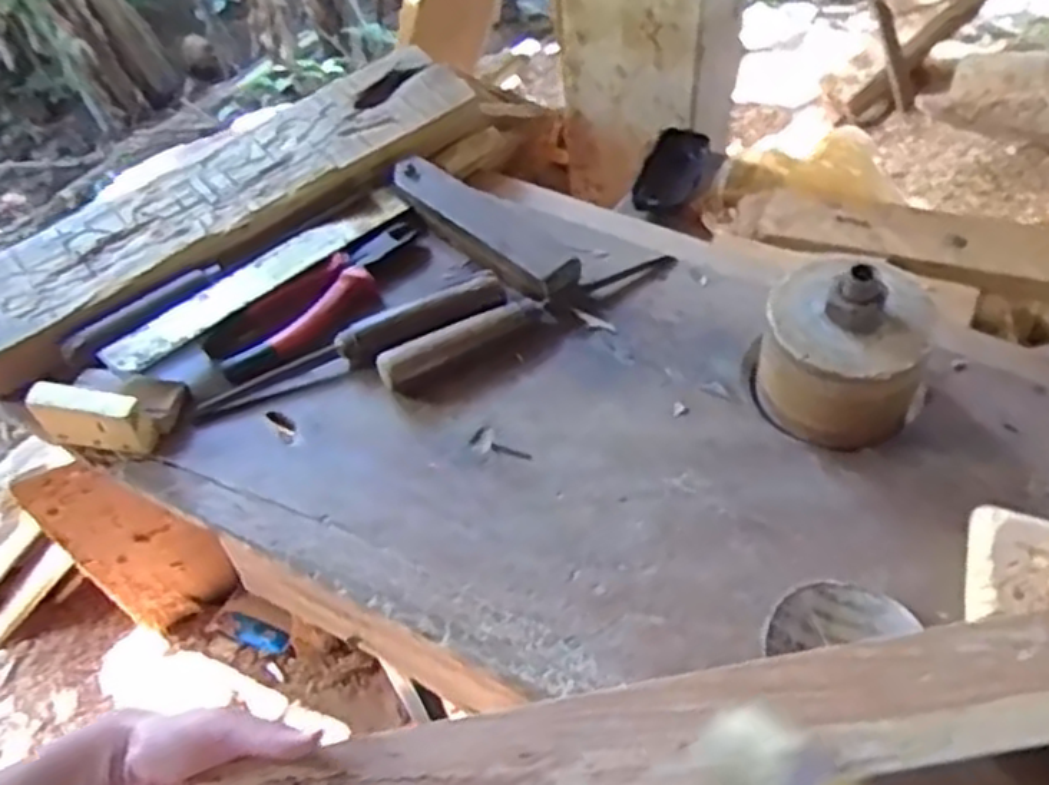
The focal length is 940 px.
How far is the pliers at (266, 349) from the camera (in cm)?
72.9
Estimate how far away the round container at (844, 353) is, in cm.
60.0
